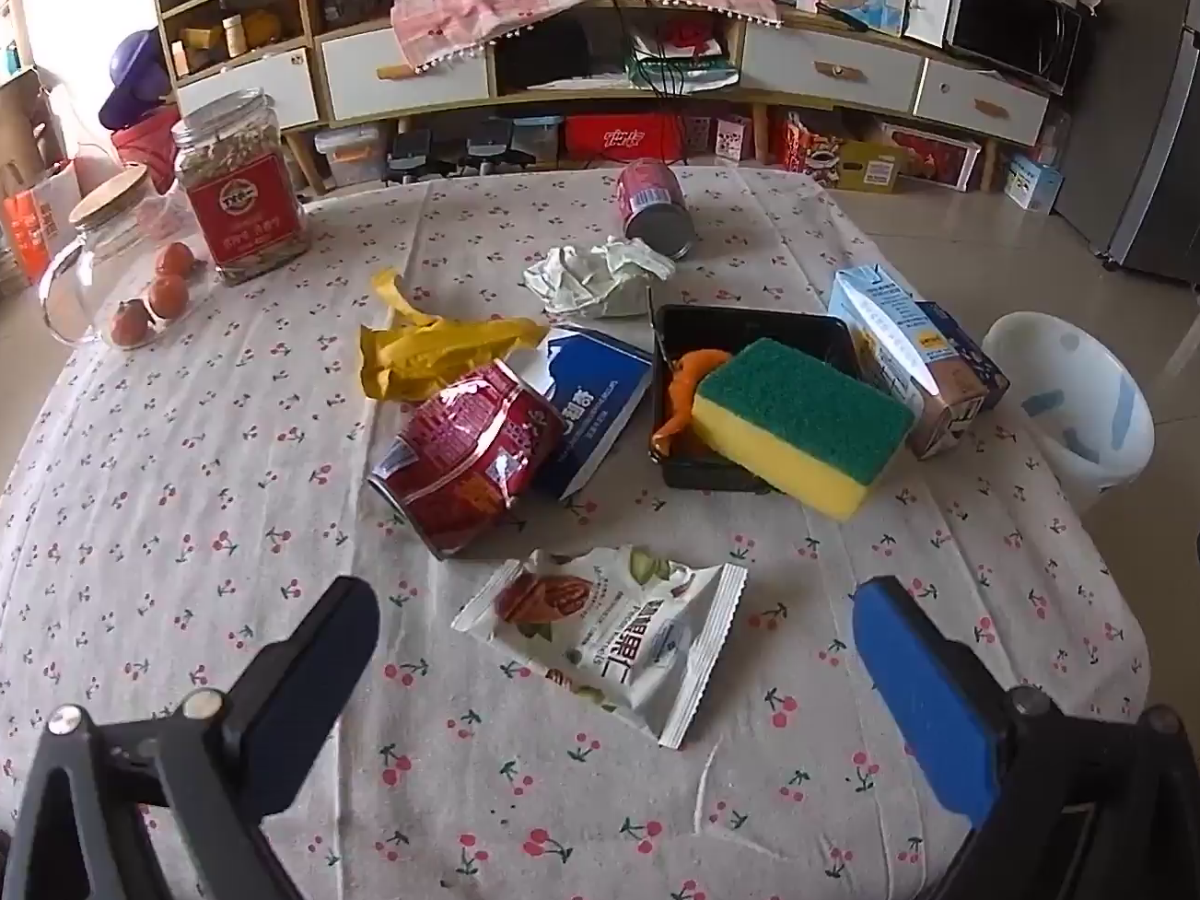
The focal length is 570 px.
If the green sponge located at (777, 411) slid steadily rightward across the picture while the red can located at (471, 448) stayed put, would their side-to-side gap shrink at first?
No
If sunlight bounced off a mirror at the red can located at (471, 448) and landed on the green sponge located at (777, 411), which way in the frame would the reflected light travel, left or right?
Right
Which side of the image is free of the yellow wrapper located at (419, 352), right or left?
Right
